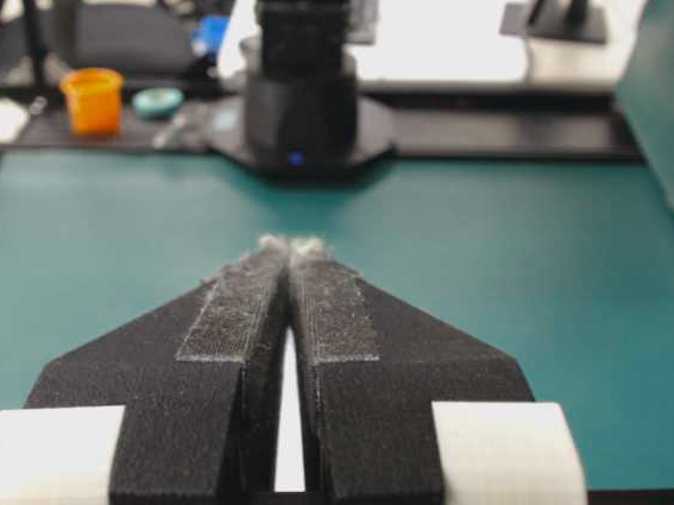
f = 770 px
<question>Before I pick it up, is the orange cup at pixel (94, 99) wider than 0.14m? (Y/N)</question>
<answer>N</answer>
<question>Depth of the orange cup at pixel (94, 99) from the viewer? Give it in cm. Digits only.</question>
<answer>83.4</answer>
